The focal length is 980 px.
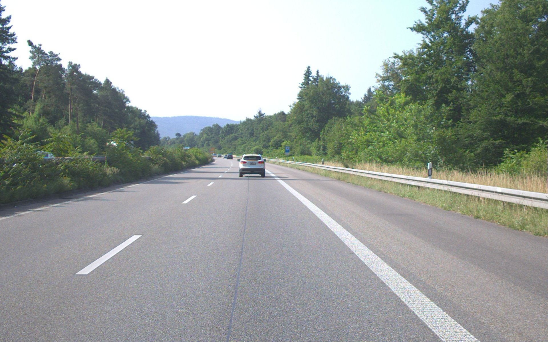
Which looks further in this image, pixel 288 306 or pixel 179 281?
pixel 179 281

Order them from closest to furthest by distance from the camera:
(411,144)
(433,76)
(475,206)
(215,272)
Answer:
(215,272), (475,206), (411,144), (433,76)

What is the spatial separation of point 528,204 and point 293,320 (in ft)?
44.7

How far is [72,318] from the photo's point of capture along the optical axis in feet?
30.2

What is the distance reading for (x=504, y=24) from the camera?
253 ft

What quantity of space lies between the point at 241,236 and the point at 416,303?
8470 millimetres

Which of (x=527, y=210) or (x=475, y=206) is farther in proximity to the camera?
(x=475, y=206)

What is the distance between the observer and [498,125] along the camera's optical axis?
71388 millimetres

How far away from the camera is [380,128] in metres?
72.2

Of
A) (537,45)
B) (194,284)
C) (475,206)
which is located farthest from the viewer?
(537,45)

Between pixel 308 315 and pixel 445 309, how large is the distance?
1568 mm

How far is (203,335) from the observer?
27.7ft

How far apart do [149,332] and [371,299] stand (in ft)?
9.95

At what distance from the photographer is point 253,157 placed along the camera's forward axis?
219 ft

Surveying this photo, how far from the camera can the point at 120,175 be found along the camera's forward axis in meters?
47.8

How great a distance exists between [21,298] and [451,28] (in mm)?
71223

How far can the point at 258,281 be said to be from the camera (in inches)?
467

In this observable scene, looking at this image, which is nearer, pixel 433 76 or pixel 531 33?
pixel 531 33

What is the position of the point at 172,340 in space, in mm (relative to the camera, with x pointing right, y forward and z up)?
(-834, 8157, -1431)

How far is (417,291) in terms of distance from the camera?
440 inches

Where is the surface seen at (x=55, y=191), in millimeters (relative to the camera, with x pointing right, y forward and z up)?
(-7003, 31649, -758)

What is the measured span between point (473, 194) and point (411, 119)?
37770 millimetres

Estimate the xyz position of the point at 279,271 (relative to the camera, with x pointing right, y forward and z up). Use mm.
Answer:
(95, 12915, -1370)
